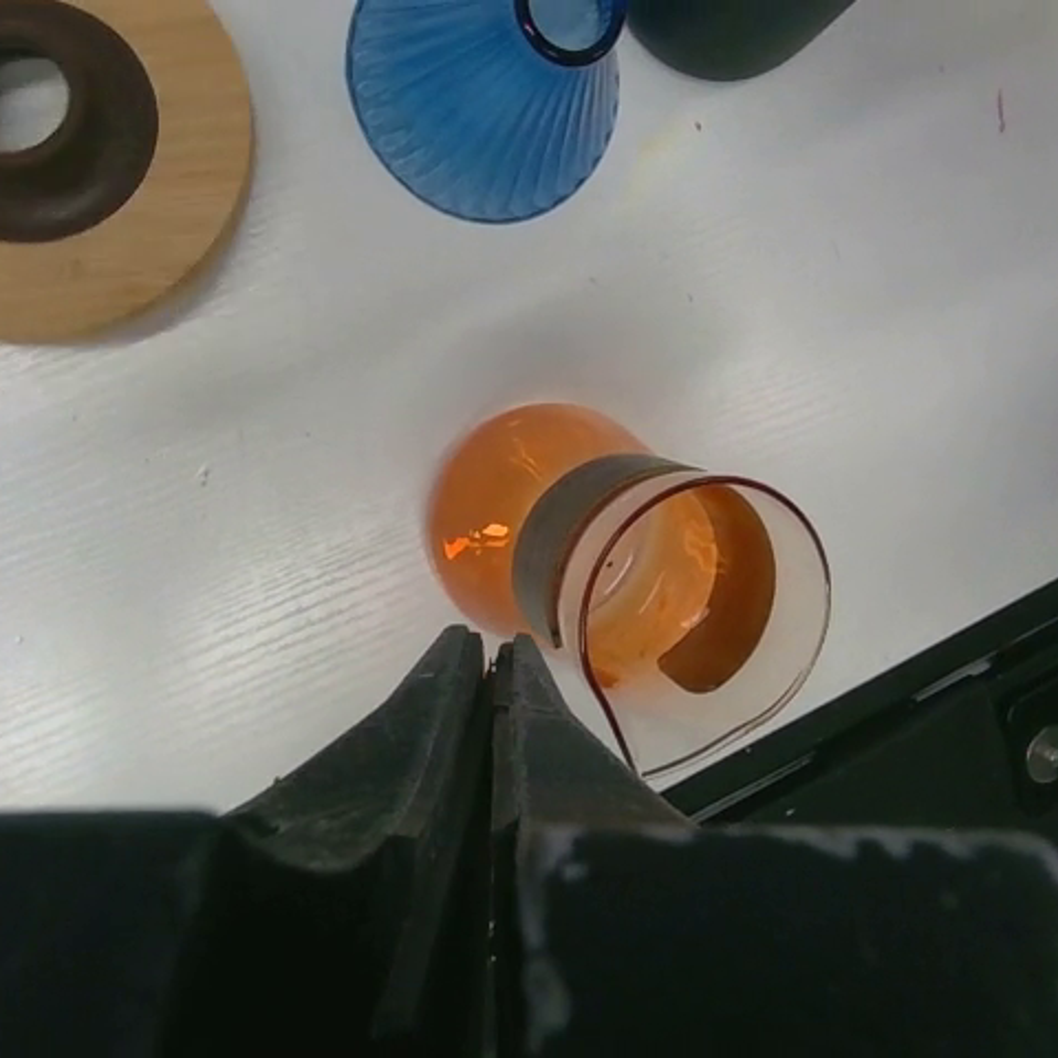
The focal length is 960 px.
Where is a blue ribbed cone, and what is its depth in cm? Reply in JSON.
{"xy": [483, 115], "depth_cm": 31.8}
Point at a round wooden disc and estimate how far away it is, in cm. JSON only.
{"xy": [16, 292], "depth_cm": 27.5}
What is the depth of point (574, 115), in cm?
32.7
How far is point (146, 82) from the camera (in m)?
0.276
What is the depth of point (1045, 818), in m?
0.478
